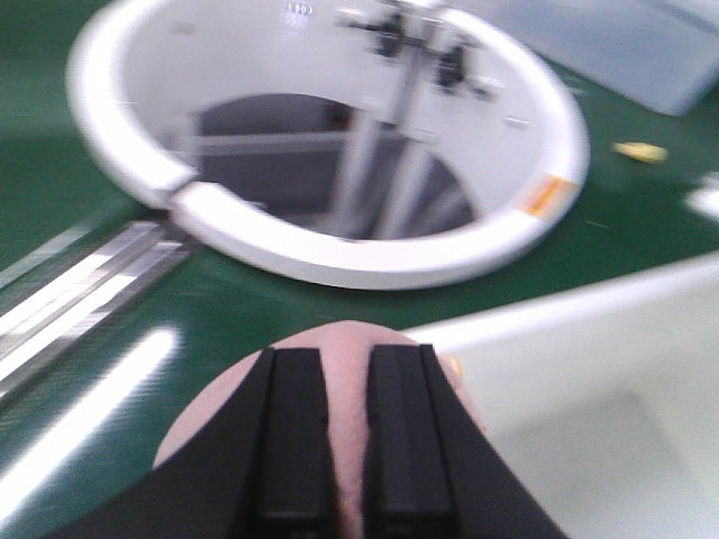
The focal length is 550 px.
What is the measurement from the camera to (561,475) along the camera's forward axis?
49.5cm

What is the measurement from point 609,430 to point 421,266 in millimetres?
238

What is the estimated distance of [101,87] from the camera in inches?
24.21

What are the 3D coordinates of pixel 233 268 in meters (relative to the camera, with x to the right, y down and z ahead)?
(-0.116, 0.024, 0.561)

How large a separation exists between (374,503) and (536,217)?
0.591 meters

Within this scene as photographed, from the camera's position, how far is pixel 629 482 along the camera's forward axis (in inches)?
19.77

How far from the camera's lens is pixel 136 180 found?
55.2 cm

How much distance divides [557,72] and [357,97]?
0.348m

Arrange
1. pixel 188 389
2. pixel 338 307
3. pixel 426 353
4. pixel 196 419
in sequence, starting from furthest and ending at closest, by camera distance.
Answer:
1. pixel 338 307
2. pixel 188 389
3. pixel 196 419
4. pixel 426 353

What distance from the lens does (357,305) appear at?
0.558 m

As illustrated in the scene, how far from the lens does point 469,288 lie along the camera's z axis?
601mm

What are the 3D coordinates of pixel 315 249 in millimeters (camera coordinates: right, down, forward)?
(-31, 4, 529)

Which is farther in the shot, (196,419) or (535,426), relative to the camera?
(535,426)

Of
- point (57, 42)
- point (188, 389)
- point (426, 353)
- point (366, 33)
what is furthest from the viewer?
point (366, 33)

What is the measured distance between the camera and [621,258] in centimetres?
69.6

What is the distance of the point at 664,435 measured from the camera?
540 millimetres

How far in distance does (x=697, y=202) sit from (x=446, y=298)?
0.457 metres

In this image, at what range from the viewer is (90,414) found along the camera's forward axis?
433 mm

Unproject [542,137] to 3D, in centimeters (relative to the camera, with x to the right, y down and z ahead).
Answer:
(26.7, -14.8, 76.7)

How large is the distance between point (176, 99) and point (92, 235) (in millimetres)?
368

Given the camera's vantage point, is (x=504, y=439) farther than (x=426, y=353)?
Yes

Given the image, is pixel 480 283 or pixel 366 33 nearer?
pixel 480 283

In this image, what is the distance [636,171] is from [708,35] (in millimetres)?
236
